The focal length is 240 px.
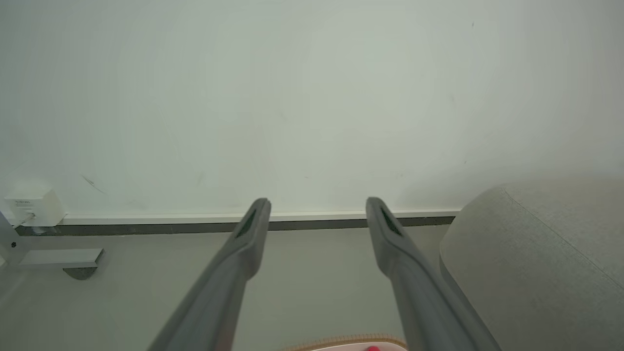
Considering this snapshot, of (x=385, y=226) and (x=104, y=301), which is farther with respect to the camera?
(x=104, y=301)

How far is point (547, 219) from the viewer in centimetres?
37.5

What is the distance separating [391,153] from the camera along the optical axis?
0.634 m

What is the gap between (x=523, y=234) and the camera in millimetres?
389

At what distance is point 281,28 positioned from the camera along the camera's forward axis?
0.441m

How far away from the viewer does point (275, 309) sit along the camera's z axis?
0.513 meters

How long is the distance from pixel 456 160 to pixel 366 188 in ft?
0.896

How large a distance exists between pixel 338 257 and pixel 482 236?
340 mm

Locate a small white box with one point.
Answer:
(31, 207)

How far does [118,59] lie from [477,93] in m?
0.779

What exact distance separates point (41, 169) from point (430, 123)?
91.4 cm

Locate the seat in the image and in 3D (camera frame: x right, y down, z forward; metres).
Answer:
[546, 253], at (0.370, 0.130, 0.352)

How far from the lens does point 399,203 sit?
744 millimetres

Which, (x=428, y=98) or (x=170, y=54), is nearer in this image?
(x=170, y=54)

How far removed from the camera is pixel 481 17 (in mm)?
483

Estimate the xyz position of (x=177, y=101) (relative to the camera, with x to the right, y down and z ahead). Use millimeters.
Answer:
(-265, -138, 479)

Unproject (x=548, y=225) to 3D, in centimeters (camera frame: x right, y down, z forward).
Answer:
(38.8, 9.1, 36.8)

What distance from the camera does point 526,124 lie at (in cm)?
65.3

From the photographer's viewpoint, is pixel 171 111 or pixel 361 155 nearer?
pixel 171 111
